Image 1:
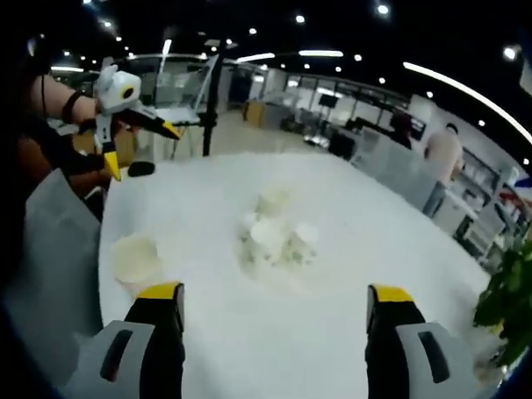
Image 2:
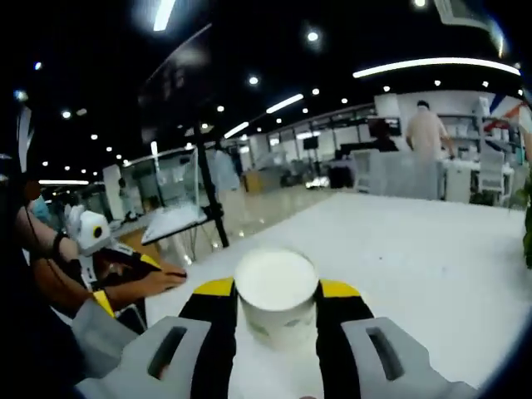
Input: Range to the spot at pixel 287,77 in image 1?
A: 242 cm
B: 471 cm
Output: B
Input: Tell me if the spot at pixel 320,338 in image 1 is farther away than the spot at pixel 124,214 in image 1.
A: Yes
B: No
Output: B
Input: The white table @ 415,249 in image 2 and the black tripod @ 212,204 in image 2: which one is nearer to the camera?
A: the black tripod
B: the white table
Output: B
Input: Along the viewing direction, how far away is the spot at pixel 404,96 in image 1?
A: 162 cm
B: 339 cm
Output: B
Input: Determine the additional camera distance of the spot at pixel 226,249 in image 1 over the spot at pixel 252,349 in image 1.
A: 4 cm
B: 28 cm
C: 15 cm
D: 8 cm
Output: C
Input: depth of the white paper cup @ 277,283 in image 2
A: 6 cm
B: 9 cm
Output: B
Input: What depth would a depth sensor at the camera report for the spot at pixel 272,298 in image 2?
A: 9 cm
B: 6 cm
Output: A
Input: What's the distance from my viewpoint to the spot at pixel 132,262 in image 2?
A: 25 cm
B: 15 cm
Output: A
